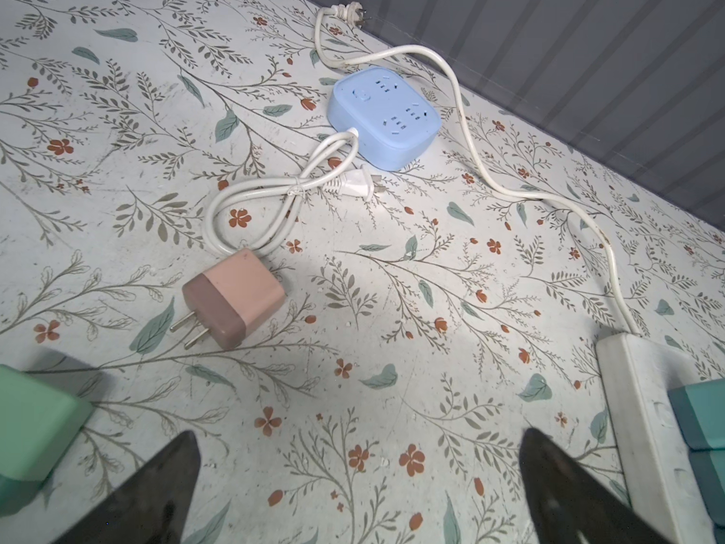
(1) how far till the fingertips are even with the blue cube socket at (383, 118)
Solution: 270 mm.
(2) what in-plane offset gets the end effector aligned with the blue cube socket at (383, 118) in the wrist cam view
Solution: 28 mm to the right and 65 mm up to line up with the blue cube socket at (383, 118).
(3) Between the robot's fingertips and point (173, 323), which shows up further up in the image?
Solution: In the image, point (173, 323) appears further up.
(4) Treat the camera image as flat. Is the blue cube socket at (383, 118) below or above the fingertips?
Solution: The blue cube socket at (383, 118) appears above the fingertips in the camera image.
